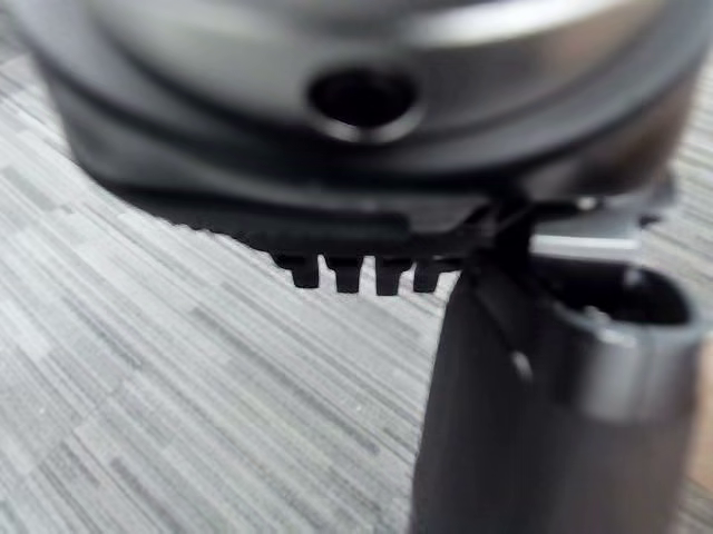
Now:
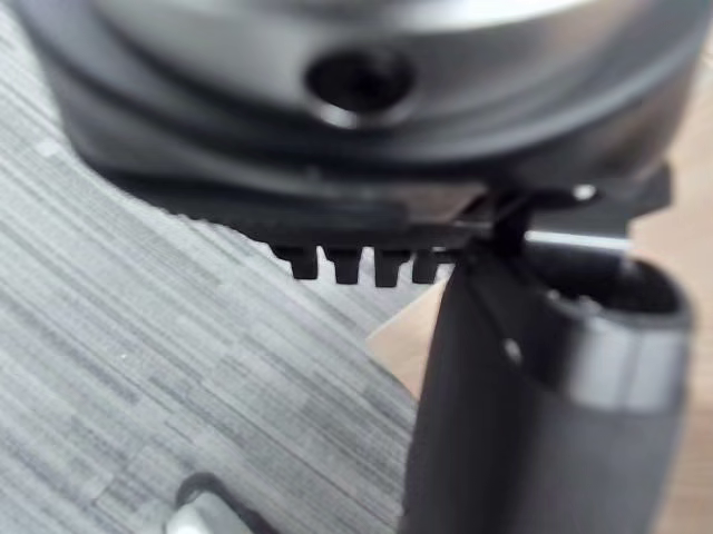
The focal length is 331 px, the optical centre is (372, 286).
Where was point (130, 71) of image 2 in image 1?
moved
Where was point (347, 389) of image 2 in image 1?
hidden
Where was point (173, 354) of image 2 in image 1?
[398, 406]
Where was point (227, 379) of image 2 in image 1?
hidden
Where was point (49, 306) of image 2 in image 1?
[295, 367]
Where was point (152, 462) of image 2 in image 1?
[402, 515]
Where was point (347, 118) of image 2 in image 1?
moved
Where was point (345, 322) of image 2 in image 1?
hidden
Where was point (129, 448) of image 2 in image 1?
[381, 500]
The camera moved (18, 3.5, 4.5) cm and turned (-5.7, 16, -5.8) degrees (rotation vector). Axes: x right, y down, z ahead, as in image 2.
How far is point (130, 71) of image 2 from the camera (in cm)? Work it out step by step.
In image 1: it moved, so can't triangulate
Estimated depth ~ 4.2 cm
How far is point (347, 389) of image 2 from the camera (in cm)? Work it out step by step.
In image 1: hidden, so can't triangulate
Estimated depth ~ 57.0 cm
